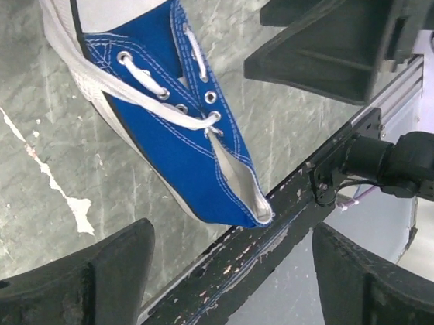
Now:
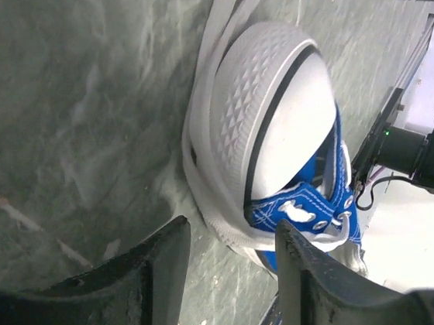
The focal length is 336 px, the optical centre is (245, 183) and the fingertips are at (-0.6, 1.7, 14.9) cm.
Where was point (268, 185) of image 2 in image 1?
[92, 20]
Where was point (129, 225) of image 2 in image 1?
out of view
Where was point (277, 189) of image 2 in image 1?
[104, 30]
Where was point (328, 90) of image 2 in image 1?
out of view
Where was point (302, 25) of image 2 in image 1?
out of view
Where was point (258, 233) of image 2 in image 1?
[95, 69]
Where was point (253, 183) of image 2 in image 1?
[79, 13]
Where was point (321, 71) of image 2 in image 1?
out of view
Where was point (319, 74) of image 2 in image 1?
out of view
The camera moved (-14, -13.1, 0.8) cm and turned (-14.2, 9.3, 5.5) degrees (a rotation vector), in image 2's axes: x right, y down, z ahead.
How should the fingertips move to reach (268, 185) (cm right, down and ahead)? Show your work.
In image 1: (92, 20)
Lens distortion: small
With the camera's turn undone = (92, 20) rotated by (14.2, -9.3, -5.5) degrees = (-42, -103)
Shift in x = -42 − 268 = -310 px
Pixels from centre = -42 − 245 = -287 px
Depth = (focal length × move right − pixels from centre × move ahead) / shift = (336 × (-14) − (-287) × 0.8) / (-310) = (-4704 − (-229.6)) / (-310) = -4474.4 / (-310) = 14.4 cm
Right of the camera = (x − centre x) × depth / focal length = (268 − 245) × 14.4 / 336 = 1.0 cm
Down from the camera = (y − centre y) × depth / focal length = (185 − 183) × 14.4 / 336 = 0.1 cm
From the fingertips = (right, down, depth) − fingertips = (1.0, 0.1, 14.4) − (-0.6, 1.7, 14.9) = (1.6, -1.6, -0.5) cm
Would closing now pinch that exact spot? maybe
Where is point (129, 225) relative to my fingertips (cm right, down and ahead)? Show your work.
In image 1: out of view, so can't triangulate
Depth ≈ 13.3 cm
Right of the camera = (x − centre x) × depth / focal length = (129 − 245) × 13.3 / 336 = -4.6 cm
Down from the camera = (y − centre y) × depth / focal length = (225 − 183) × 13.3 / 336 = 1.7 cm
From the fingertips = (right, down, depth) − fingertips = (-4.6, 1.7, 13.3) − (-0.6, 1.7, 14.9) = (-4.0, 0.0, -1.6) cm
Would closing now pinch that exact spot? maybe
